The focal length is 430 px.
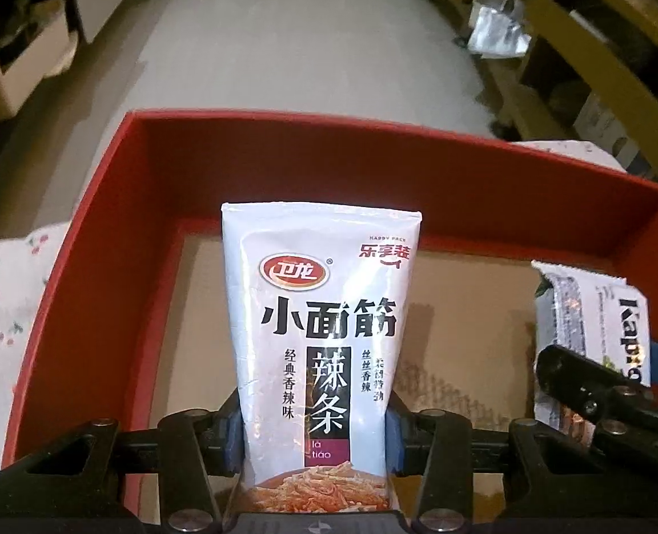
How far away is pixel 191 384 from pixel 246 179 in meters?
0.095

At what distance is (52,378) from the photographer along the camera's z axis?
106 millimetres

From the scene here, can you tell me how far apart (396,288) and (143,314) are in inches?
4.41

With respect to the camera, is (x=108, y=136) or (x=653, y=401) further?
(x=108, y=136)

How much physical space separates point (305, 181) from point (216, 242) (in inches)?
2.16

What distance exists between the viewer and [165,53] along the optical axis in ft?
2.825

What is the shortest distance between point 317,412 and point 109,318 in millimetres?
86

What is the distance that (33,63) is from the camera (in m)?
0.515

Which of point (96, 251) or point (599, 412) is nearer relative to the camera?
point (599, 412)

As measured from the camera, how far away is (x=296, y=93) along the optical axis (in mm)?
792

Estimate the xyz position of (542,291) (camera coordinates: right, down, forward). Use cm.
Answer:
(8.9, 0.9, 16.2)

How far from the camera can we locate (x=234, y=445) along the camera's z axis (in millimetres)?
102

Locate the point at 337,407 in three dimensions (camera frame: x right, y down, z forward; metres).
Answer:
(0.003, 0.042, 0.123)

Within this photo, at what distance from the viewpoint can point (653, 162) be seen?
347 mm

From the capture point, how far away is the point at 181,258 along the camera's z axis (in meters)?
0.202

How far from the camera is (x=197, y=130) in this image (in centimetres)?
16.9

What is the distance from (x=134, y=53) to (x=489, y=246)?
980 millimetres

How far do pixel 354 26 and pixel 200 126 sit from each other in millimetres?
1034

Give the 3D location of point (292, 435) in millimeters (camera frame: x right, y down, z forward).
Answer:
(-11, 50, 120)

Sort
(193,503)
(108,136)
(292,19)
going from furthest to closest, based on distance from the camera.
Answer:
(292,19)
(108,136)
(193,503)

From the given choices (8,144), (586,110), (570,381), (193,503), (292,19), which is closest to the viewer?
(193,503)

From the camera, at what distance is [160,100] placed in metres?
0.751

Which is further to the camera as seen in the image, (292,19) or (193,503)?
(292,19)
